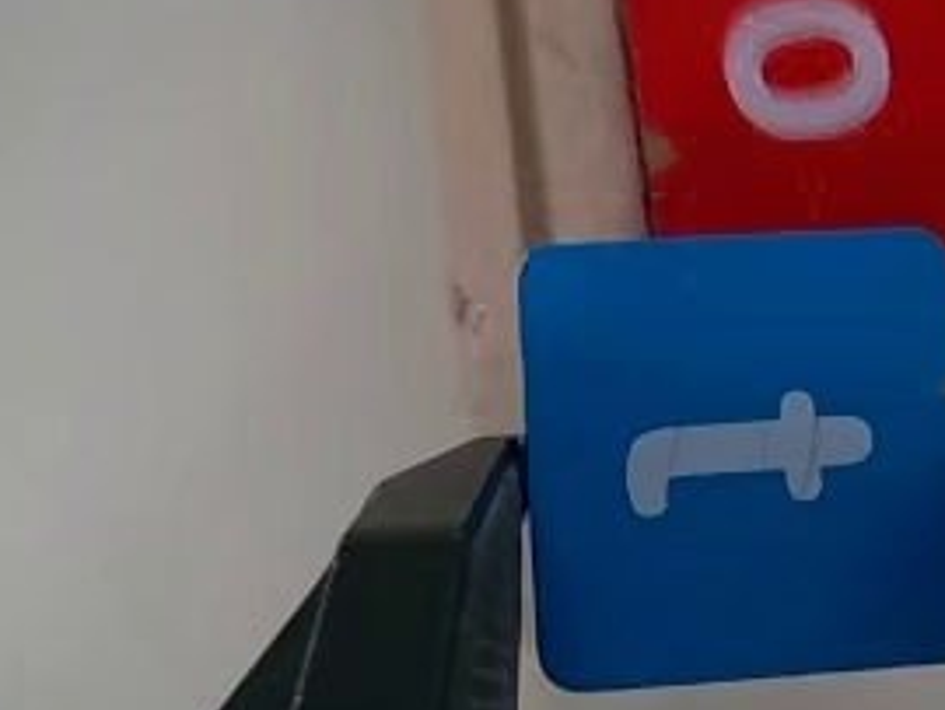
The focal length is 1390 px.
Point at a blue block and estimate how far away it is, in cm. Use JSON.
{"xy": [747, 449], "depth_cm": 9.5}
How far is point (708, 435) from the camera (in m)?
0.095
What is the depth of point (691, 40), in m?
0.118
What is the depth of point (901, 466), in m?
0.096
